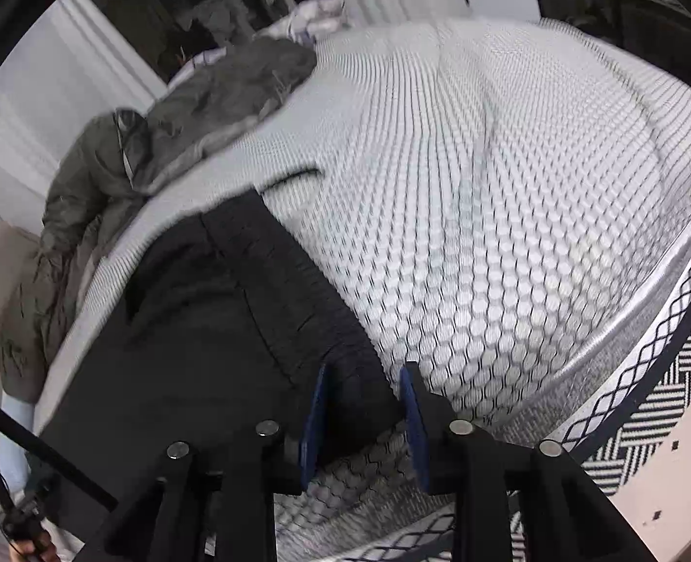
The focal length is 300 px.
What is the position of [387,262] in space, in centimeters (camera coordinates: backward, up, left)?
(-18.0, 1.1, -2.5)

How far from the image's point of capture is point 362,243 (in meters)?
0.198

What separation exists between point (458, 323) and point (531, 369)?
4.3cm

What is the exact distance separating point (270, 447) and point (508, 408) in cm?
10.5

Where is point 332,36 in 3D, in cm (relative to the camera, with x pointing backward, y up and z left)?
(-84.8, 90.8, 6.1)

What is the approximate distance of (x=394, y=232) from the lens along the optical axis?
19.1 cm

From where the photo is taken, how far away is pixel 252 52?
28.65 inches

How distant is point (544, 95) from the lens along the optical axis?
0.195 metres

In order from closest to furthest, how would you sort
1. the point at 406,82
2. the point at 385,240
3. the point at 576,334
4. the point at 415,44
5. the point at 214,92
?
the point at 576,334, the point at 385,240, the point at 406,82, the point at 415,44, the point at 214,92

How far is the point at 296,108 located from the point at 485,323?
491 millimetres

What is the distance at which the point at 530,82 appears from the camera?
0.697 ft

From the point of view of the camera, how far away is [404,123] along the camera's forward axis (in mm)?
264

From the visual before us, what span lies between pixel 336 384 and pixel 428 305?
6.2cm

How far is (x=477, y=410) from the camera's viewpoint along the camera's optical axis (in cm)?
11.9

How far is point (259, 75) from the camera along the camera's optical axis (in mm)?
622

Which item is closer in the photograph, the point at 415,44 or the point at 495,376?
the point at 495,376

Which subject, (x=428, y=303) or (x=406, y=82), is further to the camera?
(x=406, y=82)
